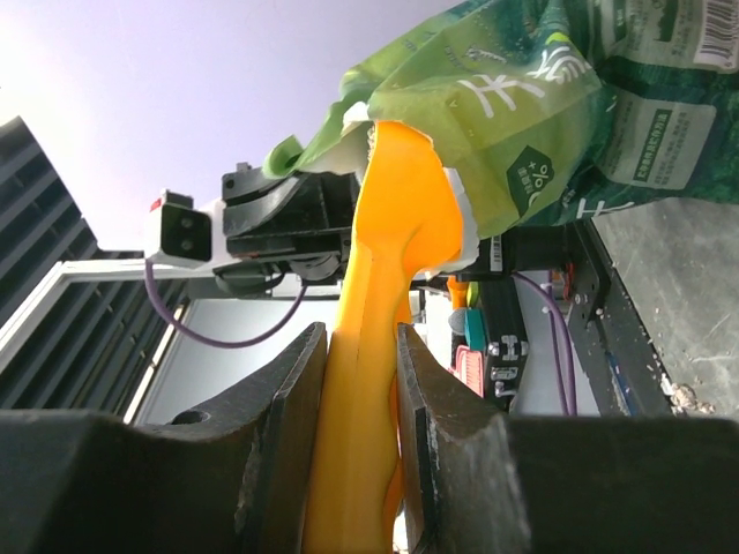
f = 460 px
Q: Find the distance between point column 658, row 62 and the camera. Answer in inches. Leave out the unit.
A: 8.1
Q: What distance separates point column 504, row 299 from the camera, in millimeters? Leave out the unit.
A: 757
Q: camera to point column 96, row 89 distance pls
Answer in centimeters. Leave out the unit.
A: 72.3
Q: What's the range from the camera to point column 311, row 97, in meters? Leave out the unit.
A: 0.701
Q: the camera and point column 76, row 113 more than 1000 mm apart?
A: nope
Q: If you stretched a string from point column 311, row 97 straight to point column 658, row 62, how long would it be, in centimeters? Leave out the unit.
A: 57.5
